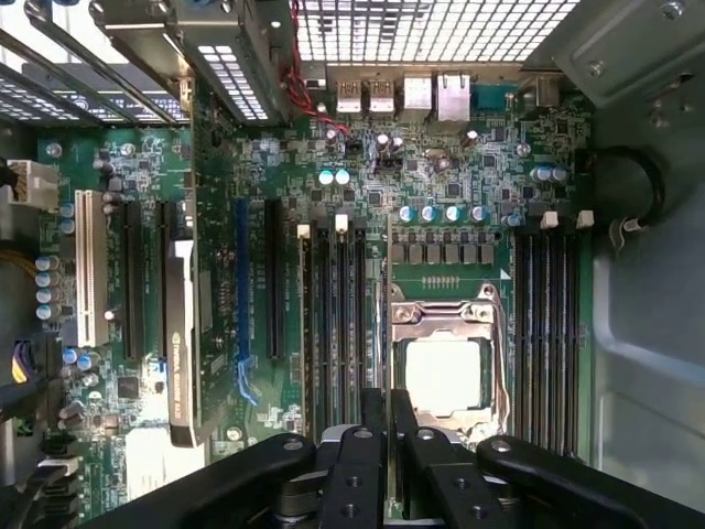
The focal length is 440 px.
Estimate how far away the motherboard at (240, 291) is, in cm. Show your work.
Physical size ≈ 31.5 cm
Endpoints: (43, 312), (590, 255)
Size in pixels = √((590 - 43)² + (312 - 255)²) = 550 px
Depth = focal length · physical size / size in pixels = 440 · 31.5 / 550 = 25.2 cm
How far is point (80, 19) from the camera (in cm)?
14.4
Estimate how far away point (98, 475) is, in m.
0.251
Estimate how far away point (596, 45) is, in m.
0.173
